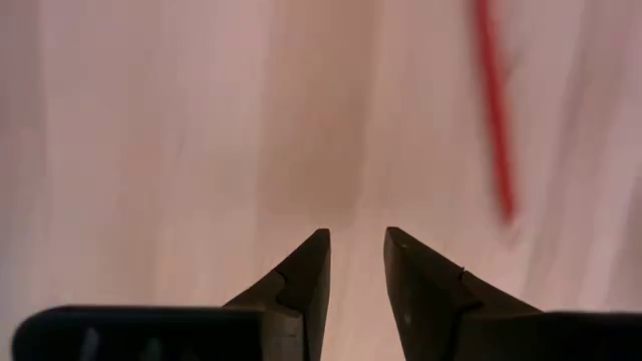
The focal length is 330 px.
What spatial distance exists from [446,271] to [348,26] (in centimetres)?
11.1

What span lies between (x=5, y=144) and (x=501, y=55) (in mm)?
224

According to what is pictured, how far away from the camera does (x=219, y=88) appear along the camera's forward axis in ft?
0.465

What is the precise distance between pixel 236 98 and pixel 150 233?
0.076 metres

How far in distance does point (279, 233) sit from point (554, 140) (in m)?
0.140

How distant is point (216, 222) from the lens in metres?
0.155

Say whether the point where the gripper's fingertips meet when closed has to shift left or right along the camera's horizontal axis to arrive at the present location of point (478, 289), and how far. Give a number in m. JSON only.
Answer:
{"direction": "right", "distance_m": 0.020}

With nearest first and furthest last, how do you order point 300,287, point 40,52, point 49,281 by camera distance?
1. point 300,287
2. point 40,52
3. point 49,281

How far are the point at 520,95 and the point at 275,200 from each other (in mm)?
124

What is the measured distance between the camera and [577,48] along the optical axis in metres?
0.146

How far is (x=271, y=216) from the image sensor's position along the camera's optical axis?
0.156 meters

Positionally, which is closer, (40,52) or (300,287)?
(300,287)

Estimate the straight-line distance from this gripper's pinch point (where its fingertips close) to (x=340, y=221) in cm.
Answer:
4.9

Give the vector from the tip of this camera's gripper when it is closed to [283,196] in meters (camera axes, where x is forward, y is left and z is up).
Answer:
(0.045, 0.029, 0.013)

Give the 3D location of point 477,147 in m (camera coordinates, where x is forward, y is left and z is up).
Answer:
(0.154, -0.073, 0.017)

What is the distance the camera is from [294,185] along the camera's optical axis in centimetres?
15.3

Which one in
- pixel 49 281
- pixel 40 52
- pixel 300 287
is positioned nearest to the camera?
pixel 300 287

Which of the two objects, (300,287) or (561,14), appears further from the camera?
(561,14)

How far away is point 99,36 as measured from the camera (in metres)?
0.134

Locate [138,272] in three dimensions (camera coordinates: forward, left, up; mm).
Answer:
(159, 91, -44)

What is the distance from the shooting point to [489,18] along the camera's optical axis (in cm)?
14.0

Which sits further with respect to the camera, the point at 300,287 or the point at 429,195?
the point at 429,195

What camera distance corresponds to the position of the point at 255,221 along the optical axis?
0.156 metres

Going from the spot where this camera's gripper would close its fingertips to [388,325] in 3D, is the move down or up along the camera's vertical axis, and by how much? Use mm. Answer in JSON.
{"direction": "down", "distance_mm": 57}

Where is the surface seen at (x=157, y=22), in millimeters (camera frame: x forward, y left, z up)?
(134, 69, 67)

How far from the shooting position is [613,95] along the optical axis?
0.497 feet
